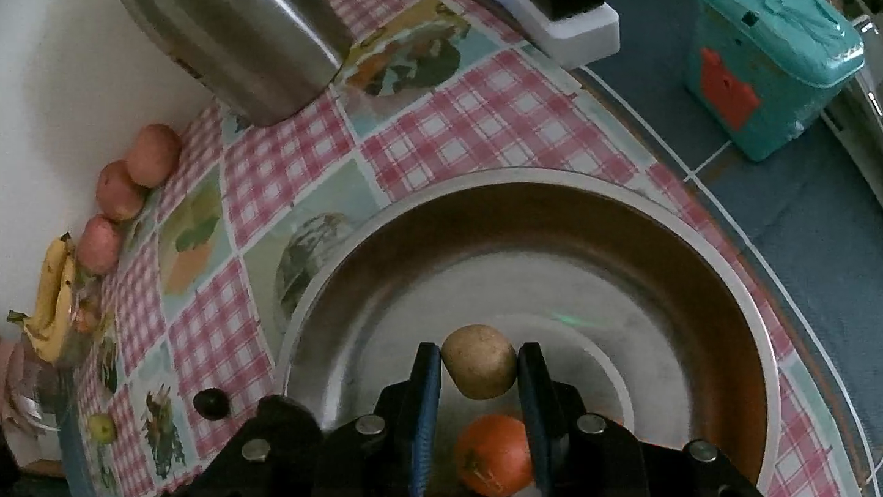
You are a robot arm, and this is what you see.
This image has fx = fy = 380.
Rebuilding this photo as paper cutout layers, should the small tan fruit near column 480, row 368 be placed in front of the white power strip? Yes
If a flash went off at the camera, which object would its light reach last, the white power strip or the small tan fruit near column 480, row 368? The white power strip
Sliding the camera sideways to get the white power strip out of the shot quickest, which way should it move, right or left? Left
